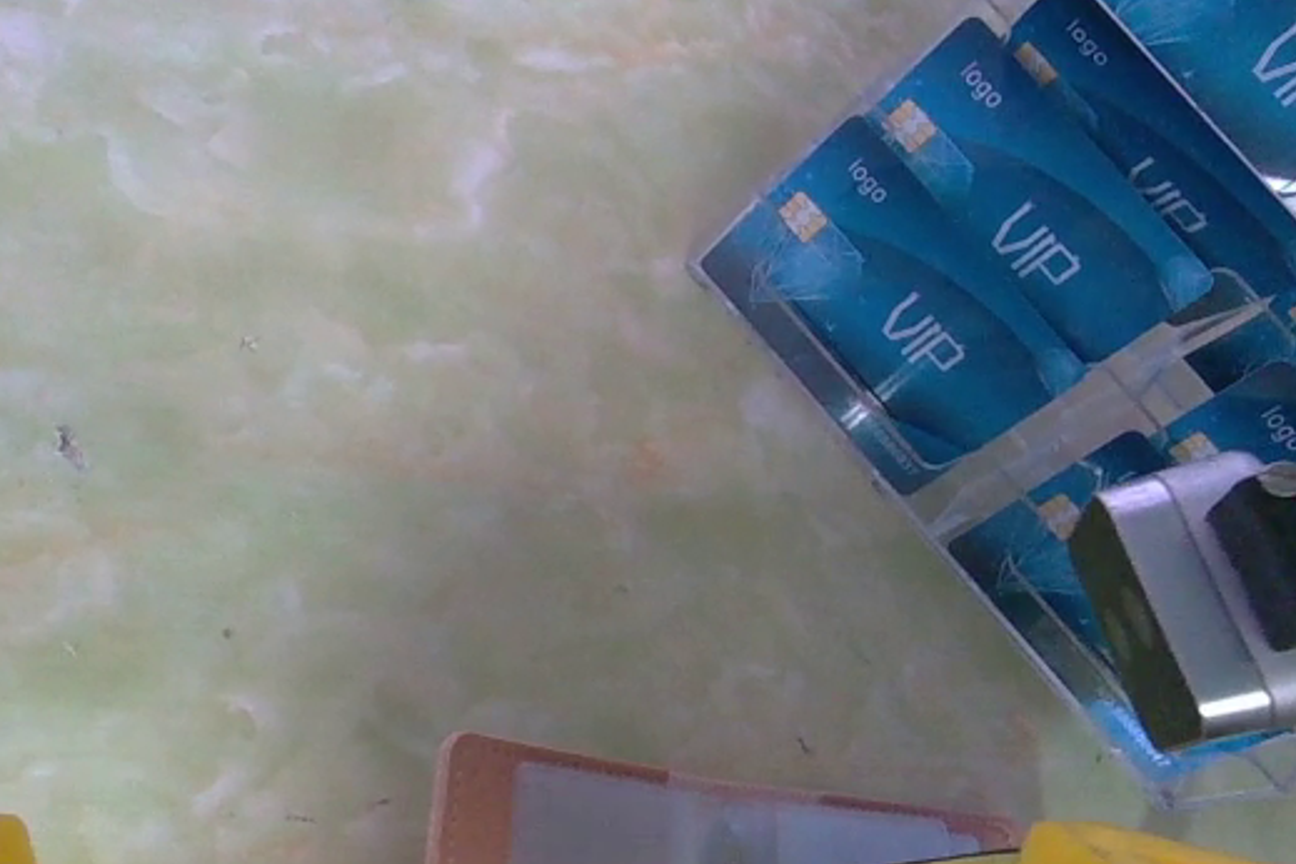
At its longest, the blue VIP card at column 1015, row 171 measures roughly 8.5 cm.
